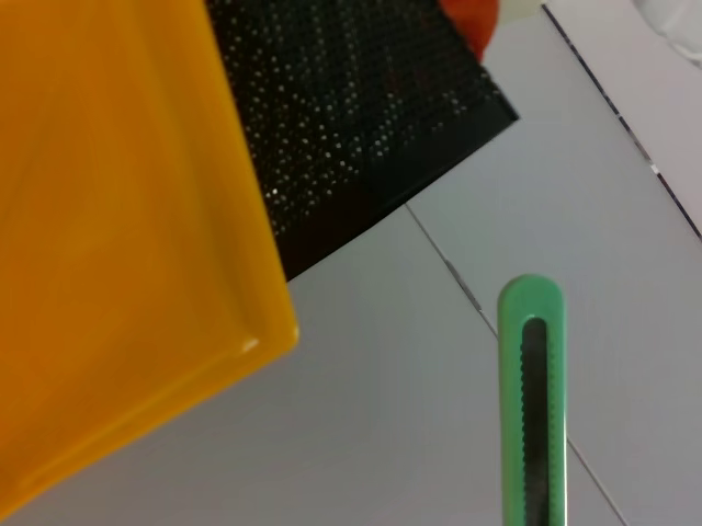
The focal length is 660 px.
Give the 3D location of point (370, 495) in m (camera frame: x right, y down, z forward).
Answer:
(0.007, 0.140, 0.403)

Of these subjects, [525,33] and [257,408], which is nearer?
[257,408]

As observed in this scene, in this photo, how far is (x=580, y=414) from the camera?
54.9 centimetres

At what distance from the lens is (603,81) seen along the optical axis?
0.80 m

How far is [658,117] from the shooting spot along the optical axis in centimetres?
78.7

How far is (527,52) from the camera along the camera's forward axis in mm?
739

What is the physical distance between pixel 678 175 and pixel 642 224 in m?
0.11

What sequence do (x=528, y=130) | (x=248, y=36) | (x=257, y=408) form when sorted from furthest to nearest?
(x=528, y=130) > (x=257, y=408) > (x=248, y=36)

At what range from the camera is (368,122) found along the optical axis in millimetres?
154

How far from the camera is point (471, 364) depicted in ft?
1.63

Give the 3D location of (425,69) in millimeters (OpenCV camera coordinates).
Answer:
(17, -50, 172)

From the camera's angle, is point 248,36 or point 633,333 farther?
point 633,333

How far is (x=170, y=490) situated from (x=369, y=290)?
0.622 feet

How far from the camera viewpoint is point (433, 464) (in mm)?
440

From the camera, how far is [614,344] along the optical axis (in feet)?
2.03

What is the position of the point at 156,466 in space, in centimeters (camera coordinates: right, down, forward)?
(-10.3, 10.3, 34.0)

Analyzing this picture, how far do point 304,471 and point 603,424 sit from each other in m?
0.30

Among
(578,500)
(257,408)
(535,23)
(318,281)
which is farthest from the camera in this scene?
(535,23)

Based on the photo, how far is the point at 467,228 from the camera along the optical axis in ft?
1.83

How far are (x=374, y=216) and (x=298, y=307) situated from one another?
0.28m

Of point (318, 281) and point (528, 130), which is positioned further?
point (528, 130)

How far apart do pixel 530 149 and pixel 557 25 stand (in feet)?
0.76

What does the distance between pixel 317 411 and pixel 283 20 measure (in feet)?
0.96
